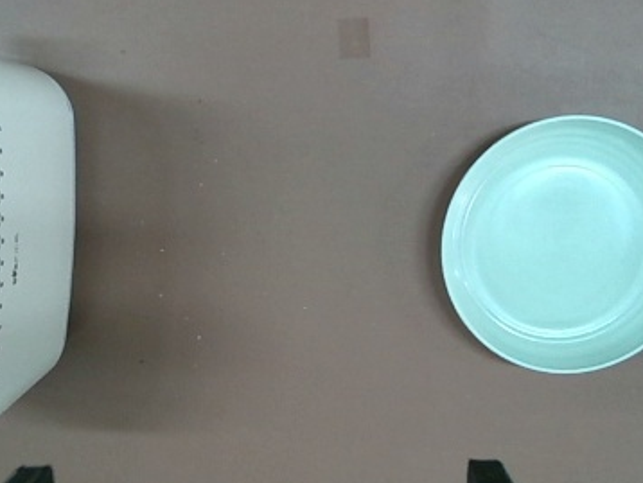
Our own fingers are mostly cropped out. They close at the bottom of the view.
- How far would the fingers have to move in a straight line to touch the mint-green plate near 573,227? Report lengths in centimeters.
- Something like 43.8 cm.
